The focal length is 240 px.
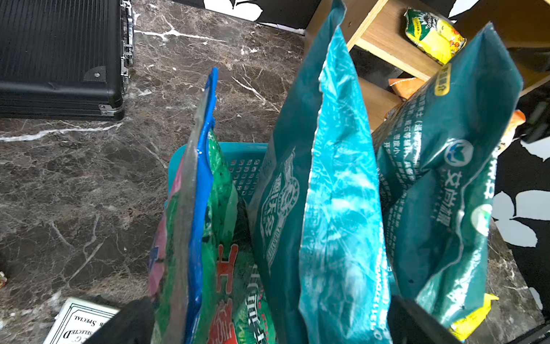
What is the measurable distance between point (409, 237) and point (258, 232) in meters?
0.108

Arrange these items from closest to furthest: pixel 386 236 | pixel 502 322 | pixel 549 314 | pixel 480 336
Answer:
pixel 386 236, pixel 480 336, pixel 502 322, pixel 549 314

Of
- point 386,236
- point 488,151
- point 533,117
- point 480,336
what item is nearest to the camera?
point 488,151

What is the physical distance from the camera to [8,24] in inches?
11.07

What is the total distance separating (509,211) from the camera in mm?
660

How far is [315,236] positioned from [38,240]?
31.7cm

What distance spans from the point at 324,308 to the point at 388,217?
119mm

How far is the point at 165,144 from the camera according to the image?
364mm

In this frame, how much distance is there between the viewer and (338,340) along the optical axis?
0.334 ft

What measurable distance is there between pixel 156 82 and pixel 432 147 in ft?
1.313

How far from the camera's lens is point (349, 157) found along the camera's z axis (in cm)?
12.9

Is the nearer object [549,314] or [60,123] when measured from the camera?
[60,123]

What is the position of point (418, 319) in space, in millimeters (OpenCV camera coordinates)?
(48, 46, 83)

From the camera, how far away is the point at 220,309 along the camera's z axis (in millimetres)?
150

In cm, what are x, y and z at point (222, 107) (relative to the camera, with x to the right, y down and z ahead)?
(-9.3, -10.8, 43.3)

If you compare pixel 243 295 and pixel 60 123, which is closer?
pixel 243 295

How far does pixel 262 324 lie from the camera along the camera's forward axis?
19.3 centimetres

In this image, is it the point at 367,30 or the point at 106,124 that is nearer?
the point at 106,124

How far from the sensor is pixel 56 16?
31.0cm

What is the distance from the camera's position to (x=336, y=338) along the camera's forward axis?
0.335ft

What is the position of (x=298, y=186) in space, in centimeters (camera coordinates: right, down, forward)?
(1.2, 0.7, 12.9)

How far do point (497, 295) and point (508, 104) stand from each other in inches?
22.34

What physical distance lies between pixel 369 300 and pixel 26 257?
1.106ft
